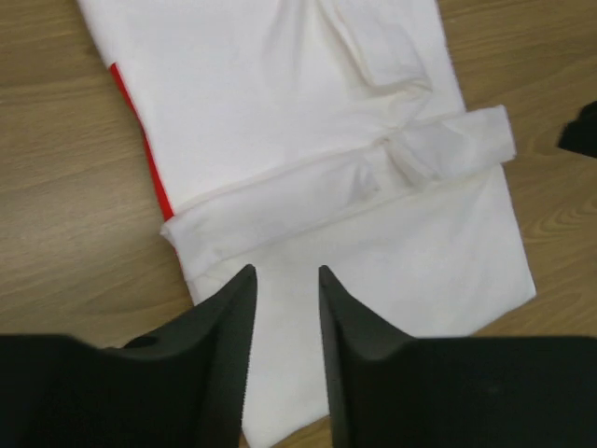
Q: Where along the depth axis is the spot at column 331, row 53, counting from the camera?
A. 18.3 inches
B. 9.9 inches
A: B
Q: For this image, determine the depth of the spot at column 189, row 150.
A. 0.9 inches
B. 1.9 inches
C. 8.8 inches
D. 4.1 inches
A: C
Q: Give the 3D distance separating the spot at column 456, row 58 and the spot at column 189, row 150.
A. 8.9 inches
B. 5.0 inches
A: A
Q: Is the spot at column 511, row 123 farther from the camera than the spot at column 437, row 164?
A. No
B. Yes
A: B
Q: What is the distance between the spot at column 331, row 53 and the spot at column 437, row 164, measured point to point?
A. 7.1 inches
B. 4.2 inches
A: B
